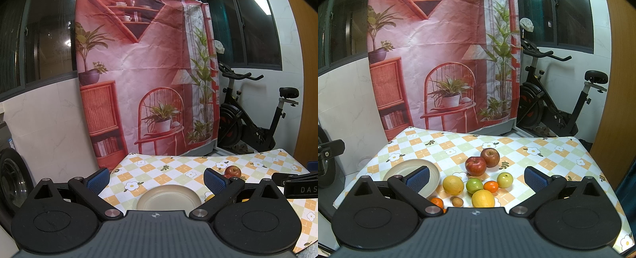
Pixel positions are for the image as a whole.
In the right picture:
the cream bowl @ (435, 168)-the small brown fruit @ (457, 202) closer to camera - The small brown fruit
closest to lens, the checked tablecloth @ (546, 154) or the exercise bike @ (563, 123) - The checked tablecloth
which nearer the printed backdrop @ (445, 66) vs the spot at pixel (520, 90) - The printed backdrop @ (445, 66)
